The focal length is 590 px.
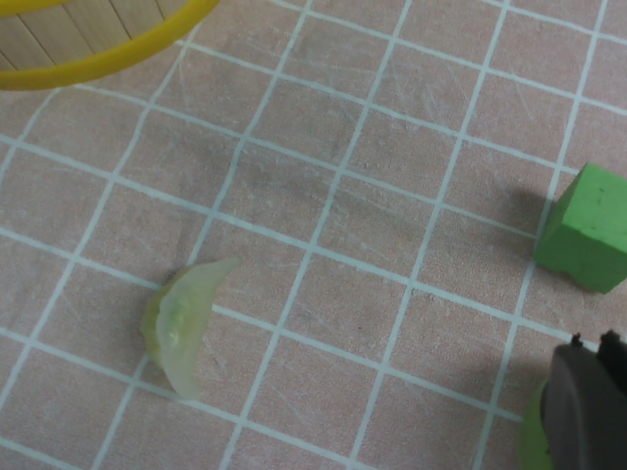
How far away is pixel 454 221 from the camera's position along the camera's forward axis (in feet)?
0.89

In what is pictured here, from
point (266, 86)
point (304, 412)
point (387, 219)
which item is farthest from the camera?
point (266, 86)

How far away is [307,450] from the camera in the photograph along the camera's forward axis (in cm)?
24.4

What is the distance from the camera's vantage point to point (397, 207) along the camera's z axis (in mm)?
276

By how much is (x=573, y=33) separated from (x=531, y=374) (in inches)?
7.01

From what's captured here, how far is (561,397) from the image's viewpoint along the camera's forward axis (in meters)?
0.09

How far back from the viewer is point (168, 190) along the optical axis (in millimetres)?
285

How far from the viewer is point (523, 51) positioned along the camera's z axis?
30.0 centimetres

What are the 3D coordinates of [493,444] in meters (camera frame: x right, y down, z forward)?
(0.074, 0.087, 0.240)

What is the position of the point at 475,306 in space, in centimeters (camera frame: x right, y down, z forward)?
(7.2, 3.2, 25.9)

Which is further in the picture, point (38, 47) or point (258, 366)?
point (38, 47)

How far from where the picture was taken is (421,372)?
0.25 metres

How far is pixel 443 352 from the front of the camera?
25.3 centimetres

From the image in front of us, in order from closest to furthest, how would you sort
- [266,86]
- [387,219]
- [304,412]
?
[304,412], [387,219], [266,86]

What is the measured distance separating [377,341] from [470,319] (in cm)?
4.3

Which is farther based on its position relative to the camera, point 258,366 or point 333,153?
point 333,153

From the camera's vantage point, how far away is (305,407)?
0.25m

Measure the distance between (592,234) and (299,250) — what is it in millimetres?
125

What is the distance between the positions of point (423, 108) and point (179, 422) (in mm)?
184

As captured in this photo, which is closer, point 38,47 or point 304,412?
point 304,412

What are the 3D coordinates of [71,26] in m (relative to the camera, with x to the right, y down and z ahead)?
(-0.106, -0.092, 0.273)
